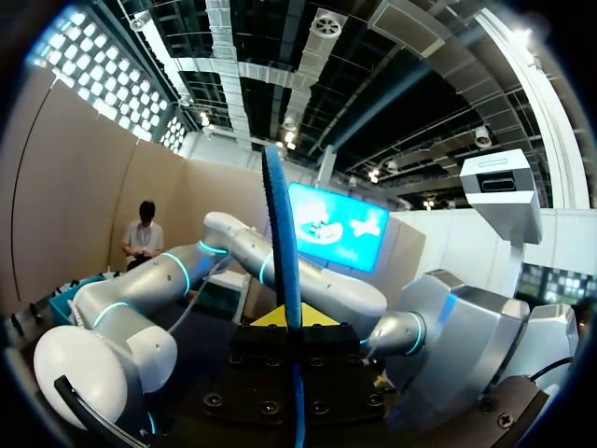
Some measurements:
the spot at column 242, row 200 camera range (metres) ... 2.3
the spot at column 430, row 159 depth from viewpoint (metres) ... 4.8
how much farther the spot at column 212, row 190 is than the spot at column 214, row 353 (metres) ... 1.6
the spot at column 399, row 273 or the spot at column 400, row 360 in front ... spot at column 400, row 360
